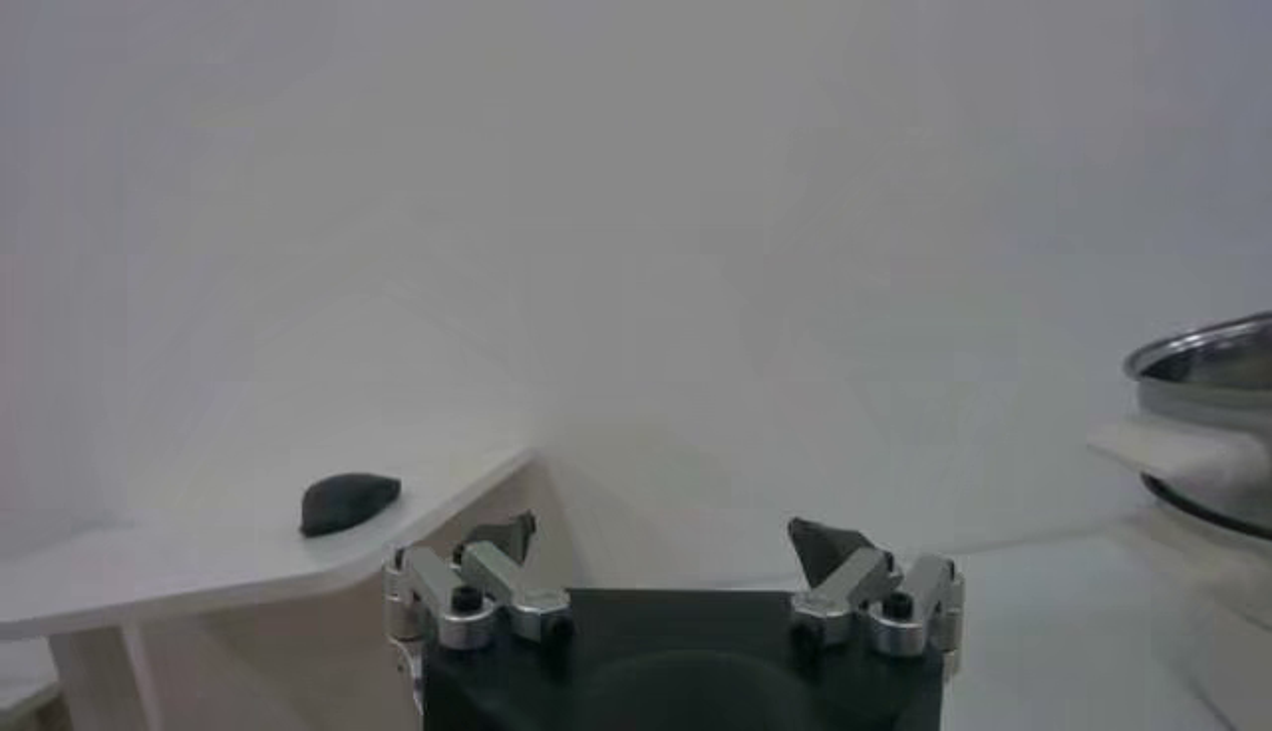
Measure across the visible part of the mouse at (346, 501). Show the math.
True size: about 8.2 cm
Edges: (303, 510), (400, 491)
Size in the image = sqrt((400 - 303)^2 + (510 - 491)^2) = 99 px
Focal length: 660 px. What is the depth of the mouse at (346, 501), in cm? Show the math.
Distance from the camera = focal length * true size / size in the image = 660 * 8.2 / 99 = 54.7 cm
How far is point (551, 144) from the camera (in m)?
0.689
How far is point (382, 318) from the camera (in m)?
0.759
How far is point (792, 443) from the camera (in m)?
0.701
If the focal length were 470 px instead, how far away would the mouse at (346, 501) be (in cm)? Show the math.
Distance from the camera = focal length * true size / size in the image = 470 * 8.2 / 99 = 38.9 cm
